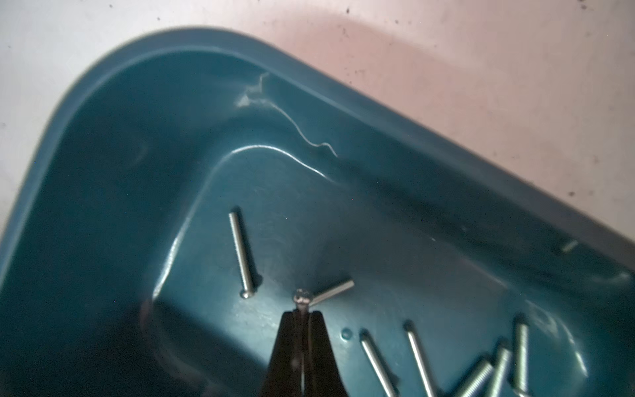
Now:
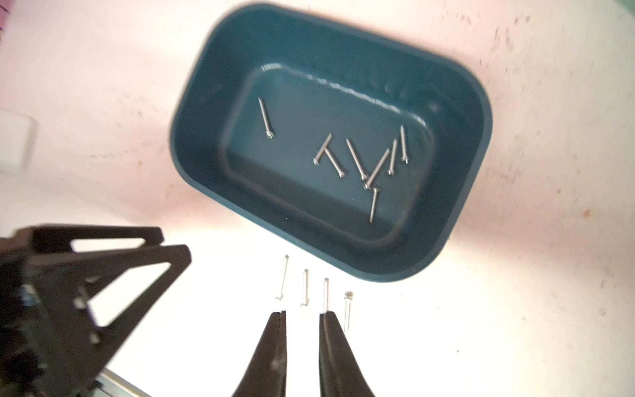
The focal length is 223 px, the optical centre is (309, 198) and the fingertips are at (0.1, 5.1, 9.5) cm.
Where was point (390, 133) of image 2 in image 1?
[492, 327]
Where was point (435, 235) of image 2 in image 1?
out of view
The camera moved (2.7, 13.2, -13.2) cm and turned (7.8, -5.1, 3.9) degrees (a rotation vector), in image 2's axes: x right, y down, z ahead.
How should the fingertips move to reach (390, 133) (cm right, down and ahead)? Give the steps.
In image 1: (492, 327)
Lens distortion: small
Corrected for the turn = (492, 327) rotated by (-7.8, 5.1, -3.9) degrees = (560, 369)
Disparity in y = 369 - 133 = 236 px
Pixels from centre = 369 - 198 = 171 px
Depth = (focal length * move down - pixels from centre * move ahead) / disparity = (223 * 13.2 - 171 * (-13.2)) / 236 = (2943.6 - (-2257.2)) / 236 = 5200.8 / 236 = 22.0 cm
Right of the camera ≈ 7.9 cm
Down from the camera ≈ -5.9 cm
From the fingertips = (right, down, depth) - fingertips = (7.9, -5.9, 22.0) - (0.1, 5.1, 9.5) = (7.8, -11.0, 12.5) cm
If I closed now, would that point be between the fingertips? no
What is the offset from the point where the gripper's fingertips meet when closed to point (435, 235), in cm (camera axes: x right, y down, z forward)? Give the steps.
In image 1: out of view, so can't triangulate
Depth by eye ≈ 16.3 cm
Right of the camera ≈ 9.2 cm
Down from the camera ≈ 2.5 cm
From the fingertips = (right, down, depth) - fingertips = (9.2, 2.5, 16.3) - (0.1, 5.1, 9.5) = (9.1, -2.6, 6.8) cm
If I closed now, would that point be between the fingertips? no
